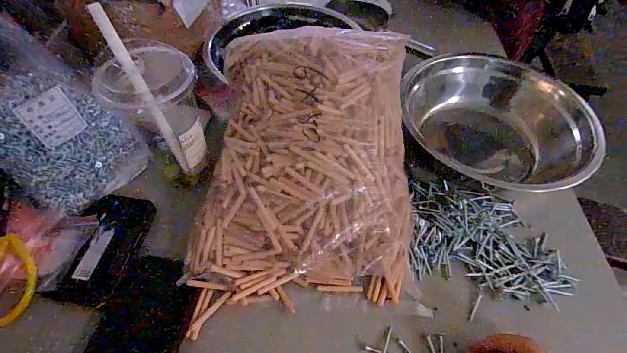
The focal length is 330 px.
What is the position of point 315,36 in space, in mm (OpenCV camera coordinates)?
(3, -168, 390)

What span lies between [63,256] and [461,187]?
1.568ft

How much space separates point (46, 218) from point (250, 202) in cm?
22.9

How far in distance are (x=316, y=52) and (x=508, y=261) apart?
1.069 feet

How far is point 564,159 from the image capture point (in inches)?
17.05

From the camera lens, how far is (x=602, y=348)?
2.018 ft

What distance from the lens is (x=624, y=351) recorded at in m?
0.59

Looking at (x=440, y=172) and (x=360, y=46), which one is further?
(x=440, y=172)

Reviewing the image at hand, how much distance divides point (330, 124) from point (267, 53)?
116 mm

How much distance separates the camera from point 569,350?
65.0 cm

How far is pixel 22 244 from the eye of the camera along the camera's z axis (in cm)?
34.2

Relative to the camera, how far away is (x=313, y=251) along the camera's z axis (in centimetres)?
34.2

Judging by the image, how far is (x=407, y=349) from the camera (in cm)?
32.0

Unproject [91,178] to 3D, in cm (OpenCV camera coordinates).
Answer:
(-25.6, 0.2, 37.6)

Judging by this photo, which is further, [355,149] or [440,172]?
[440,172]

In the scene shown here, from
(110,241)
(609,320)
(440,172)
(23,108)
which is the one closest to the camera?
(23,108)

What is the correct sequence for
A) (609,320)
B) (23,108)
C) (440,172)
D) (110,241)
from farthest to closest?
1. (609,320)
2. (440,172)
3. (110,241)
4. (23,108)

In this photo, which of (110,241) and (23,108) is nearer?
(23,108)

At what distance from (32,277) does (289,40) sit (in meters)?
0.37

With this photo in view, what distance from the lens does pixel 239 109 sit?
386 millimetres

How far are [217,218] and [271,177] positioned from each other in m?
0.07

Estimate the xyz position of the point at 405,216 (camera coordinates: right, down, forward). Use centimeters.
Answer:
(10.6, 4.6, 37.6)

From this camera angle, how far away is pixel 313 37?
1.271 feet
